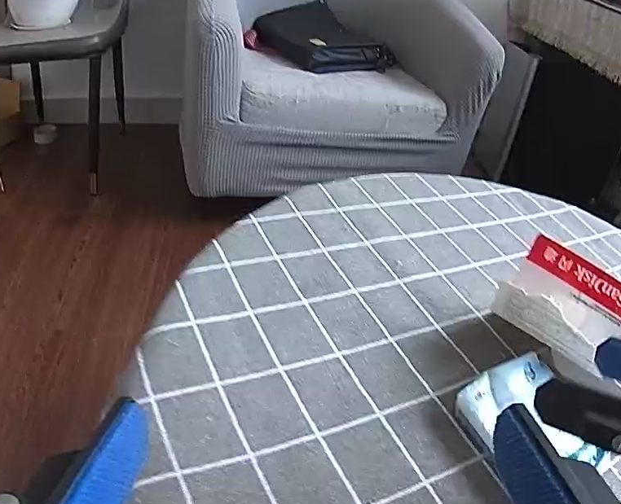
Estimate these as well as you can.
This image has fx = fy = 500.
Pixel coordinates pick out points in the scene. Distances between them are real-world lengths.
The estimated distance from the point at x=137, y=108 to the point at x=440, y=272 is 60 inches.
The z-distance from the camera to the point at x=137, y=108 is 63 inches.
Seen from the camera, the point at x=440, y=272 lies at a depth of 13 inches.
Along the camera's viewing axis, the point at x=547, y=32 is 53 inches out.
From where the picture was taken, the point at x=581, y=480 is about 3 inches away.
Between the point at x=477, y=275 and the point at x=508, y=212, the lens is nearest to the point at x=477, y=275.
